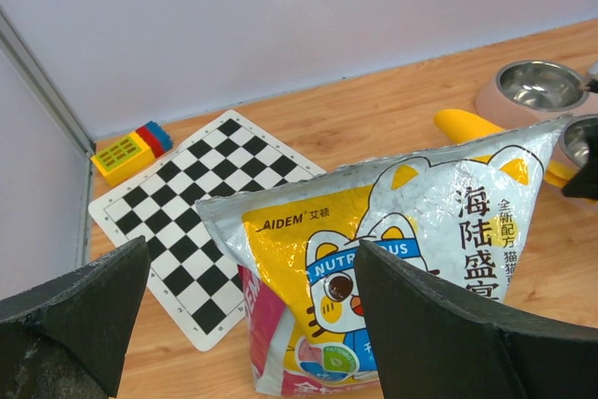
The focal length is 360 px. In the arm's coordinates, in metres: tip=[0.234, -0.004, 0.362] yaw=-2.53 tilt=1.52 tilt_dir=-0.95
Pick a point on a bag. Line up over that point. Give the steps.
Bag: pixel (439, 203)
Going straight down, the gripper lands at: (287, 368)
Gap right in the image ~ 0.137 m
Gap up in the image ~ 0.100 m
Image right, in the arm's axes = (cos(yaw), sin(yaw)) = (cos(-2.53), sin(-2.53)) = (-0.819, -0.574)
Image up, in the arm's axes = (-sin(yaw), cos(yaw)) = (0.574, -0.819)
Move = gap right * image right + gap up * image up = 0.137 * (-0.819, -0.574) + 0.100 * (0.574, -0.819) = (-0.055, -0.161) m
Goal = tip + move = (0.234, -0.004) + (-0.055, -0.161) = (0.179, -0.165) m
Distance to move = sqrt((-0.055)**2 + (-0.161)**2) = 0.170 m
Lined up before moving (within 0.02 m)? 0.170 >= 0.02, so no
